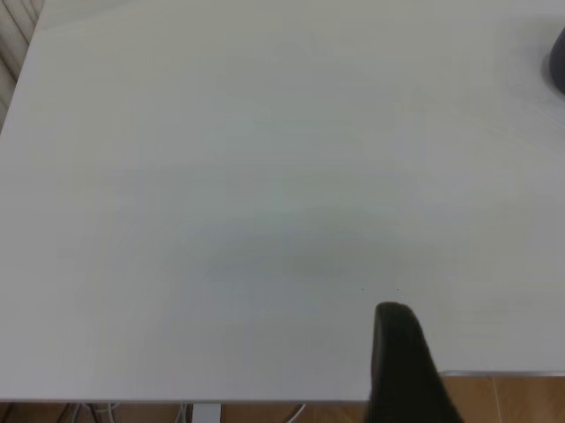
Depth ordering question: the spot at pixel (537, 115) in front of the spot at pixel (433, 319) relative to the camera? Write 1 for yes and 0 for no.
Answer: 0
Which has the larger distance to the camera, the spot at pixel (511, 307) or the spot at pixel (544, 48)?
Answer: I'd go with the spot at pixel (544, 48).
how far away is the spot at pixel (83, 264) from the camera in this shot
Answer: Looks like 518 mm.
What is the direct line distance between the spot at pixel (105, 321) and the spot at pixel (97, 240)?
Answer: I'd say 85 mm.
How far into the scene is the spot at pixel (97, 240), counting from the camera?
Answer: Close to 530 mm.
